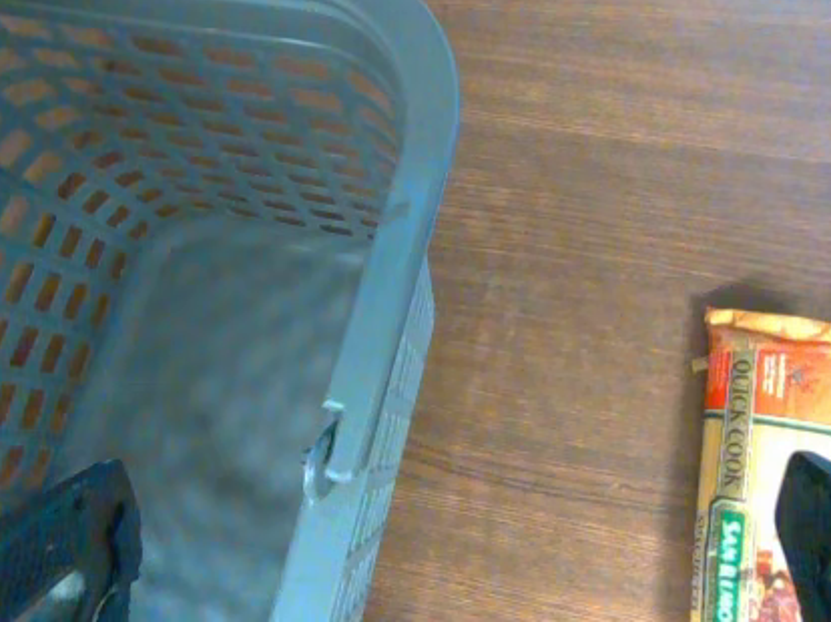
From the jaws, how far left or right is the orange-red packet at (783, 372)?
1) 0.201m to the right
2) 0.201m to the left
1
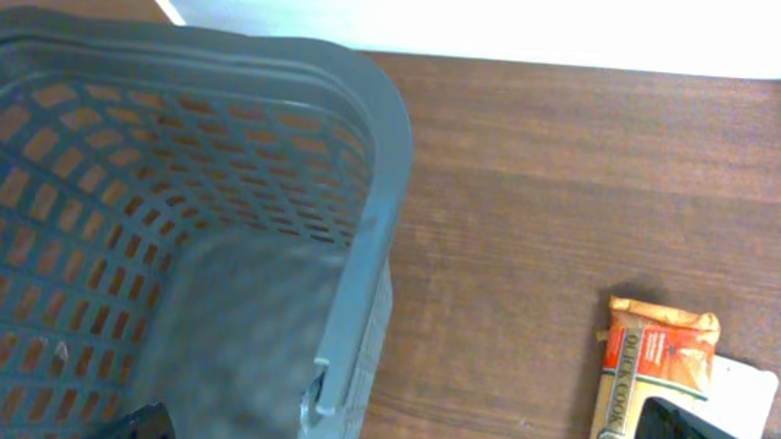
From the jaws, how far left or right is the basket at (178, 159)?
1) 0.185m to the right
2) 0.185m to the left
2
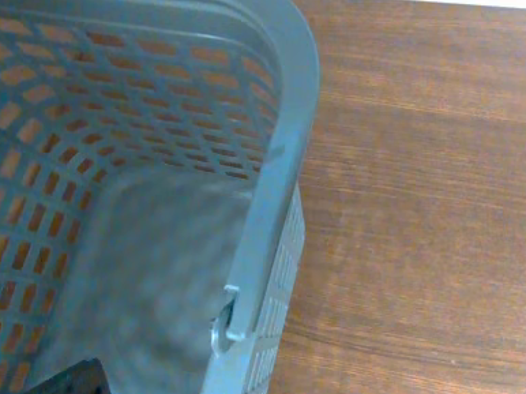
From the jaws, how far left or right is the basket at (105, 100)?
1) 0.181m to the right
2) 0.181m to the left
2
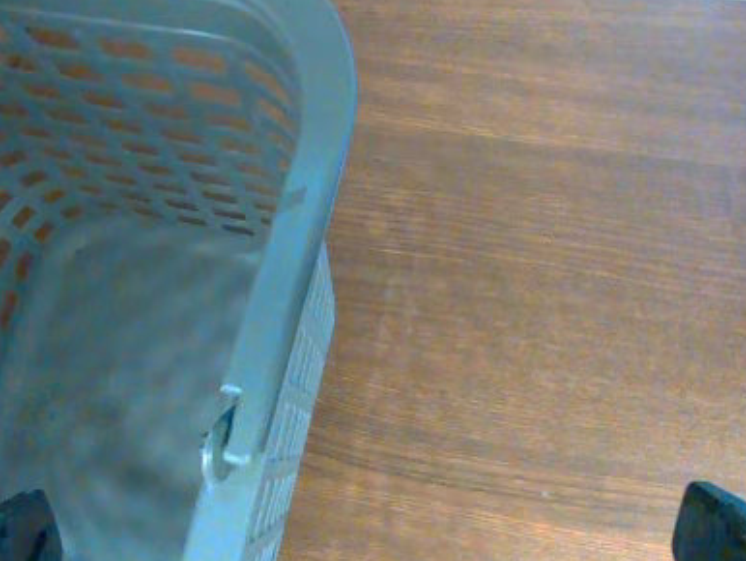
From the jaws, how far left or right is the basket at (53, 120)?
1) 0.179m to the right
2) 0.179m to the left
2
